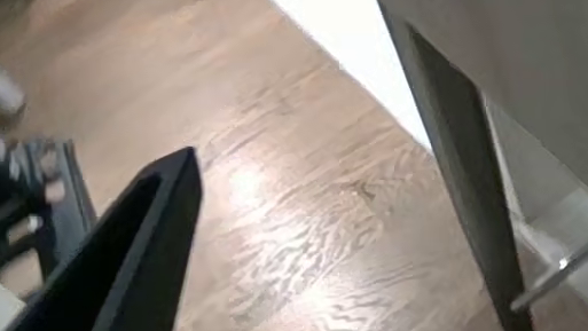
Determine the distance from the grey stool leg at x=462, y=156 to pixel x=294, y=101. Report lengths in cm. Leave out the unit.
76.1
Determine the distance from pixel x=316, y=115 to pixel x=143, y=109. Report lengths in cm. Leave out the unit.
43.0
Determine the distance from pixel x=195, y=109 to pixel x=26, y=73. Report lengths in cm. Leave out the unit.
60.9
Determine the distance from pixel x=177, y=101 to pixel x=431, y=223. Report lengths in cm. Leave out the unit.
69.1
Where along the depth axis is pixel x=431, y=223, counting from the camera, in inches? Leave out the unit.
41.5
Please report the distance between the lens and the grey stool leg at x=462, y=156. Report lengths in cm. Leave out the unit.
64.0
